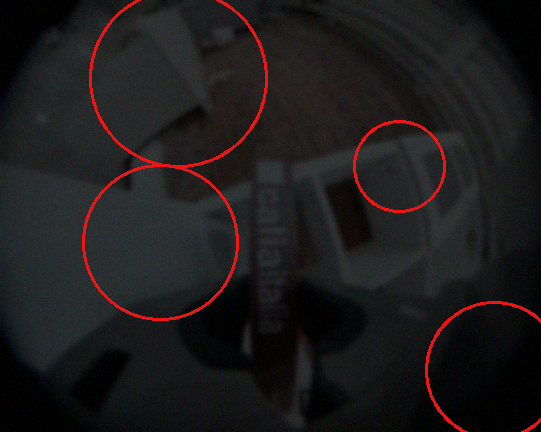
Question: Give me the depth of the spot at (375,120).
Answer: 51.8 cm

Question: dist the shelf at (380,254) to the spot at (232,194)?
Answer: 42.2 cm

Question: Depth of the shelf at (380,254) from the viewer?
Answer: 29.1 cm

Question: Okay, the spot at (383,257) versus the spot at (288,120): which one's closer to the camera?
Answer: The spot at (383,257)

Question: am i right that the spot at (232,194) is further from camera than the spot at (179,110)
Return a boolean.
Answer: False

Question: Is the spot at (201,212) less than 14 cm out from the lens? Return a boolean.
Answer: False

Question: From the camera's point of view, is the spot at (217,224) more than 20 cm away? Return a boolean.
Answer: True

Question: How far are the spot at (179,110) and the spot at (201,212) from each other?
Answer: 67.5 cm

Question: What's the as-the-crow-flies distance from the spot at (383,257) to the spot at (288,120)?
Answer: 69.0 cm

